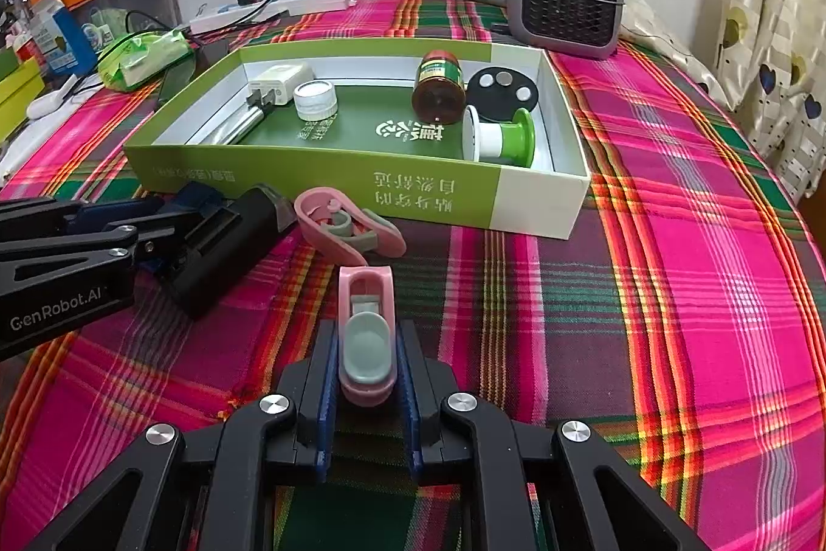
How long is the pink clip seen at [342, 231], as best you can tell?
about 44 millimetres
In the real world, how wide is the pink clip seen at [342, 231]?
about 24 millimetres
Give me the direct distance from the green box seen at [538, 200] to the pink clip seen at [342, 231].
about 81 millimetres
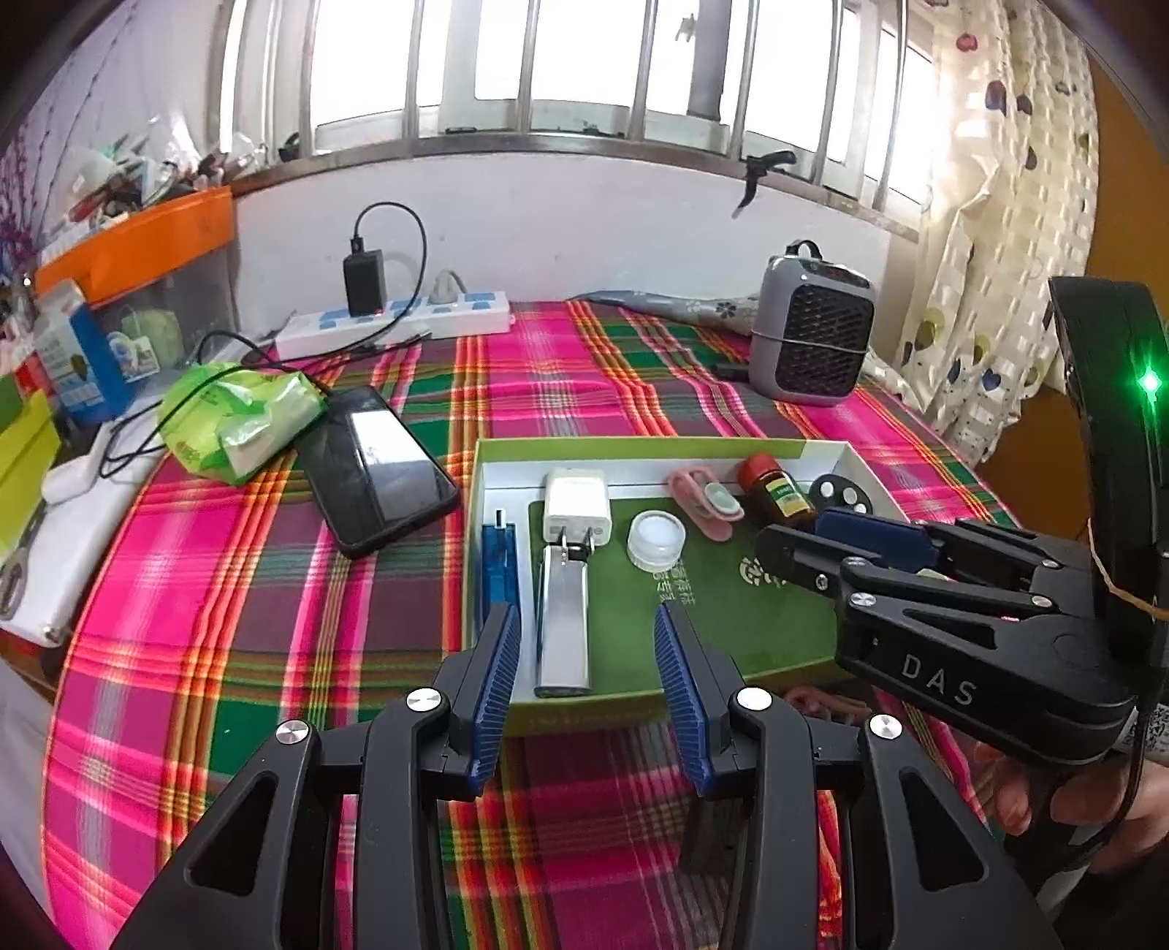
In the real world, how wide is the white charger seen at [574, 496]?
about 32 millimetres
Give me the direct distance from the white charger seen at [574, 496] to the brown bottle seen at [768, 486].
about 107 millimetres
